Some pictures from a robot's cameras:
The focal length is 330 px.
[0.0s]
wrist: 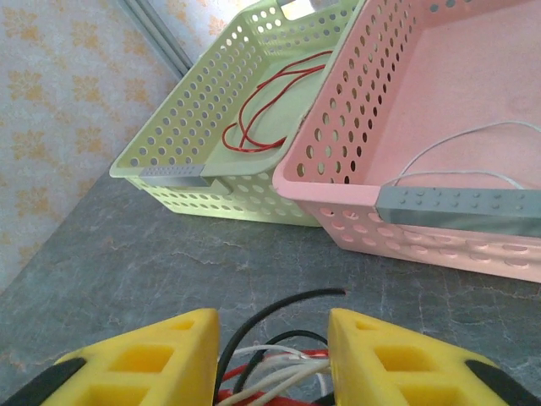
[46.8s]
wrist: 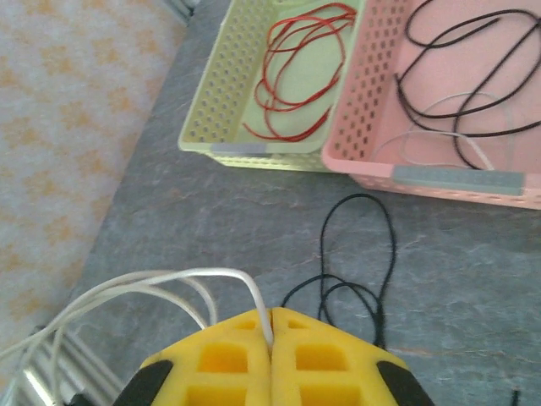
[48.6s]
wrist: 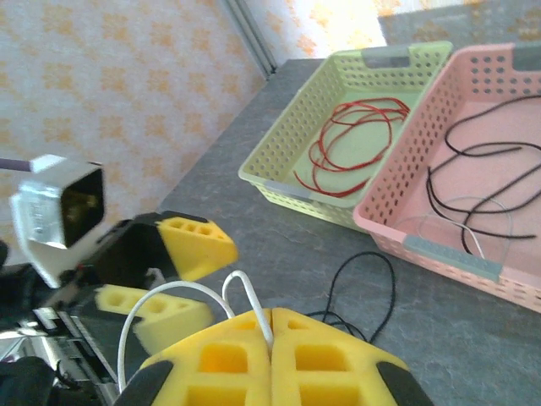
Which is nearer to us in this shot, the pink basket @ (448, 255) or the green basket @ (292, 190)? pink basket
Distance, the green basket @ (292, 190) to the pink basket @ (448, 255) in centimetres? 19.6
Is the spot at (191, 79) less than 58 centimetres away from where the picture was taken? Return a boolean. false
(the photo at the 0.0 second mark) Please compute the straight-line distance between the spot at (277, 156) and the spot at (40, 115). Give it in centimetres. 54.7
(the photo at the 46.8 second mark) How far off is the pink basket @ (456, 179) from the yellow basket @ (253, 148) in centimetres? 18.7
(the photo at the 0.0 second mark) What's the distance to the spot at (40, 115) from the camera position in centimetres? 55.1
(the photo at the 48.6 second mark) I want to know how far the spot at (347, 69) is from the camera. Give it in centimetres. 58.2
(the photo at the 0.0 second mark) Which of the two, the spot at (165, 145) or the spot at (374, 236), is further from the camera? spot at (165, 145)
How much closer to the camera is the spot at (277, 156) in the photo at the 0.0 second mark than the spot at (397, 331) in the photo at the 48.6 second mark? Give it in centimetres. 15.2
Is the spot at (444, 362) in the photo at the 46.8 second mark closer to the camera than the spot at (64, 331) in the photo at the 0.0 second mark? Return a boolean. true
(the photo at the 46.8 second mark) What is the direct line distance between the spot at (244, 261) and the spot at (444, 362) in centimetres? 22.6
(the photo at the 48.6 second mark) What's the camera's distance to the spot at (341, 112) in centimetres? 59.5
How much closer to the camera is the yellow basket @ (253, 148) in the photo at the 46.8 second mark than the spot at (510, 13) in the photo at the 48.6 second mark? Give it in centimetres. 13.4
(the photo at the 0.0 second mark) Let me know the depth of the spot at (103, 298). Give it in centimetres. 33.9
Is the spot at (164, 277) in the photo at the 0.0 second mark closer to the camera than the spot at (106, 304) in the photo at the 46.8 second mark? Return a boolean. true
